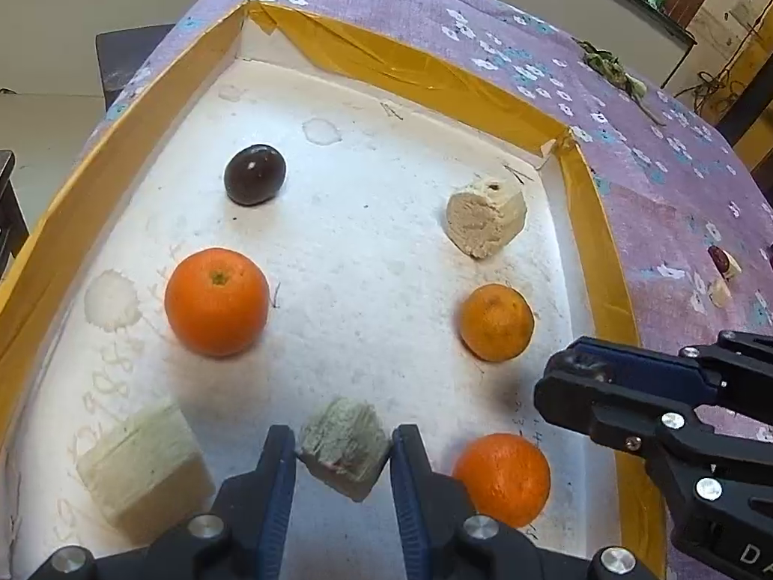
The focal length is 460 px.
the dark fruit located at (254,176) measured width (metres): 0.027
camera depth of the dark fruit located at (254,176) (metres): 0.179
